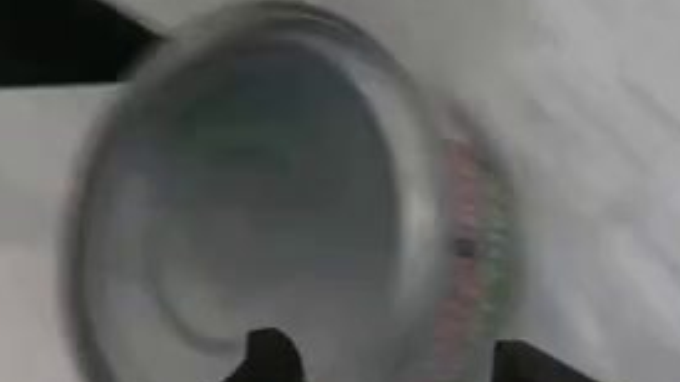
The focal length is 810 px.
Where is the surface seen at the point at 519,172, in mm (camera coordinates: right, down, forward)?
(33, -3, 149)

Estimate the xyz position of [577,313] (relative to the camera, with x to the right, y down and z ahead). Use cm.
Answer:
(4.1, 2.1, 13.8)

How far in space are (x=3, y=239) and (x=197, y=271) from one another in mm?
94

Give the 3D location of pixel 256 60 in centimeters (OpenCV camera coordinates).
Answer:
(-1.6, -2.5, 15.7)

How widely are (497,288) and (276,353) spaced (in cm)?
6.0

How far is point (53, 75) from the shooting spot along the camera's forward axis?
0.163m

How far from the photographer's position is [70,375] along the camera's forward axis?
0.206 meters

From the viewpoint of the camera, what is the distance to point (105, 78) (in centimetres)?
16.7

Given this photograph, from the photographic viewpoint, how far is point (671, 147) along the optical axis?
0.135m

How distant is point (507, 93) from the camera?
15.3 centimetres

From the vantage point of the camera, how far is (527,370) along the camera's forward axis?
10.4cm

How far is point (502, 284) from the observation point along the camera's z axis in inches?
5.76

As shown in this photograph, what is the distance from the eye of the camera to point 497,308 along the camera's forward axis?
0.477 feet

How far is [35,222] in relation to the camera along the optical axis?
8.84 inches
